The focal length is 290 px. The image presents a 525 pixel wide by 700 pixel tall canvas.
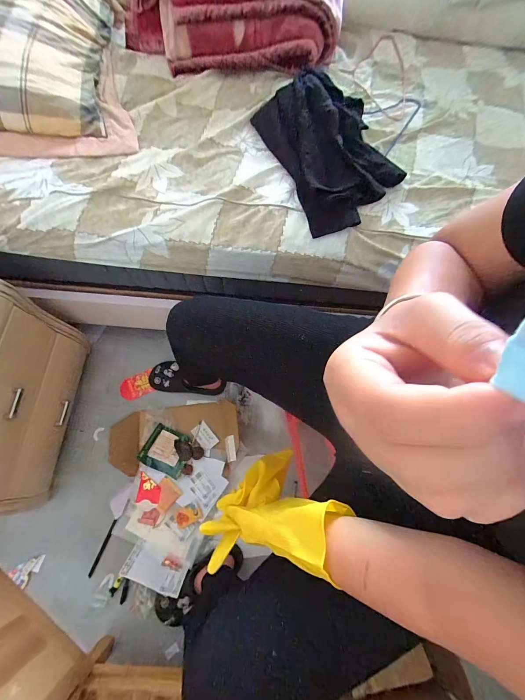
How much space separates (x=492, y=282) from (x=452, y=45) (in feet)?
3.406

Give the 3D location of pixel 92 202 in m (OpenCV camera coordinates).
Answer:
(-0.363, -0.315, 0.621)

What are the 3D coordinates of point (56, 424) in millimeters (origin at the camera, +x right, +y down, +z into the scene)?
(-593, 214, 840)

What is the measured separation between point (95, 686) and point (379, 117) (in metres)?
1.474

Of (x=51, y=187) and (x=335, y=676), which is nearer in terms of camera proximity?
(x=335, y=676)

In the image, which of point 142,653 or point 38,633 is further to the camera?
point 142,653

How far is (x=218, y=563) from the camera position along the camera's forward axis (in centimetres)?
46.1

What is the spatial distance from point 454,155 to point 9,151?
1.044 m

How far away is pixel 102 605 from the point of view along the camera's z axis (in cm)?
77.3

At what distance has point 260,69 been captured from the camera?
77.2 cm

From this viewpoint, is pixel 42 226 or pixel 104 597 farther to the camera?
pixel 104 597

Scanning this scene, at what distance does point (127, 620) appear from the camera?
0.776m

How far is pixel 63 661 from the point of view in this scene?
61.5 centimetres

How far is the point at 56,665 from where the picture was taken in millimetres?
601

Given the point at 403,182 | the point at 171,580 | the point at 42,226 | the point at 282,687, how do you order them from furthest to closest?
the point at 171,580 → the point at 403,182 → the point at 42,226 → the point at 282,687

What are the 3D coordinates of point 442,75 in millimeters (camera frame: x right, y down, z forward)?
(506, -772, 819)

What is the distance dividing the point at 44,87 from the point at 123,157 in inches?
7.77

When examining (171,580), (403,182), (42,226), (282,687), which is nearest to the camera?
(282,687)

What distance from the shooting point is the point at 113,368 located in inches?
39.98

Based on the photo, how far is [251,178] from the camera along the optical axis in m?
0.663

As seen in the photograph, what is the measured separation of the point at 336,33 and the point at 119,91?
1.871 feet

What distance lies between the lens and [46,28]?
66.7cm

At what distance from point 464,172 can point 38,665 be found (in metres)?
1.409
